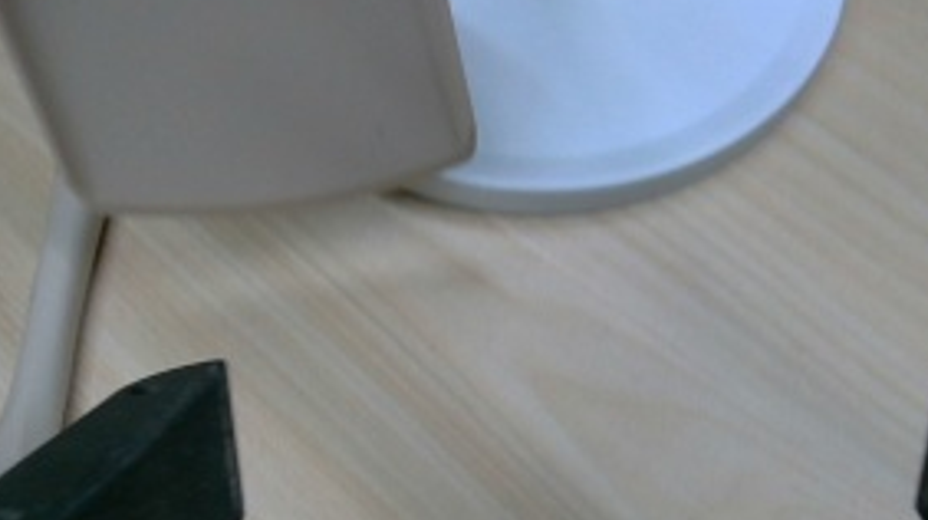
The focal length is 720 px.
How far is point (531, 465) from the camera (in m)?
0.191
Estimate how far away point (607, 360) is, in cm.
20.2
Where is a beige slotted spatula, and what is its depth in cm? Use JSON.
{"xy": [51, 343], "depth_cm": 19.8}
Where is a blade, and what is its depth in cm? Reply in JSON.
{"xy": [228, 80], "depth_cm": 17.5}
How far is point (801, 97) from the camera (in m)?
0.233
